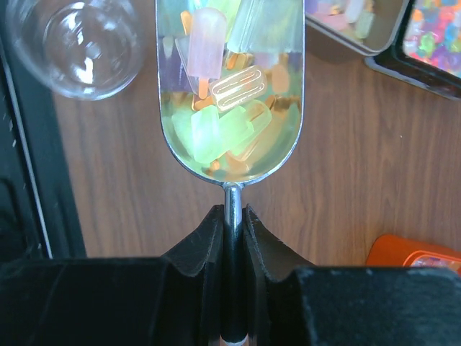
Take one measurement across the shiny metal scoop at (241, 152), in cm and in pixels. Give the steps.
Physical size ≈ 5.1 cm
Endpoints: (172, 152), (291, 152)
Size in the image = 291 - 172 = 119 px
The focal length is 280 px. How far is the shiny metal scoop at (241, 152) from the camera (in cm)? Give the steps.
Depth = focal length * physical size / size in the image = 280 * 5.1 / 119 = 12.0 cm
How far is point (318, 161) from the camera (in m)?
0.339
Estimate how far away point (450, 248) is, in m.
0.446
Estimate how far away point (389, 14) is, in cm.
28.0
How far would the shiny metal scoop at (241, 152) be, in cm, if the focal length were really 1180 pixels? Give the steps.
Depth = focal length * physical size / size in the image = 1180 * 5.1 / 119 = 50.6 cm
